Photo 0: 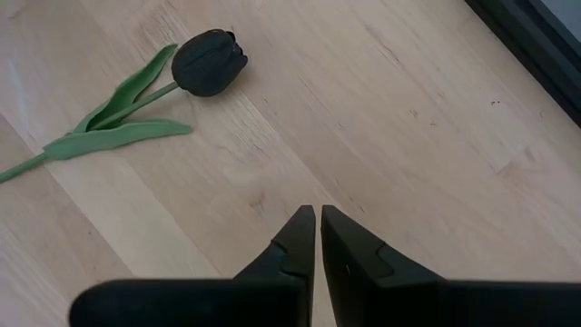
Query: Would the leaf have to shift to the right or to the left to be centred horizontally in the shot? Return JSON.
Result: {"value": "right"}
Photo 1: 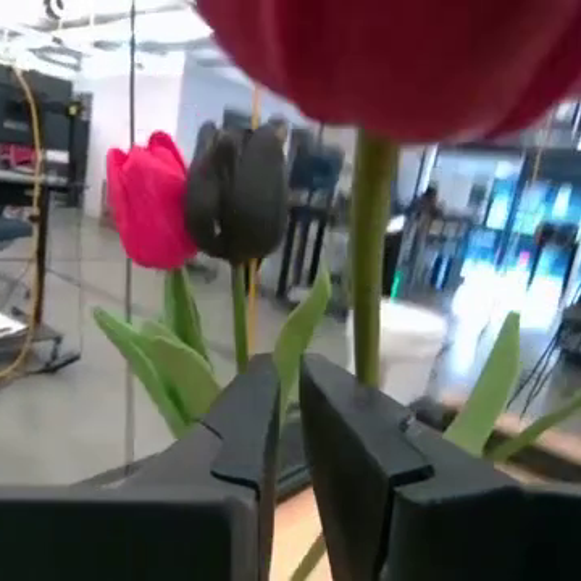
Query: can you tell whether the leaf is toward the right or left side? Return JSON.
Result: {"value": "right"}
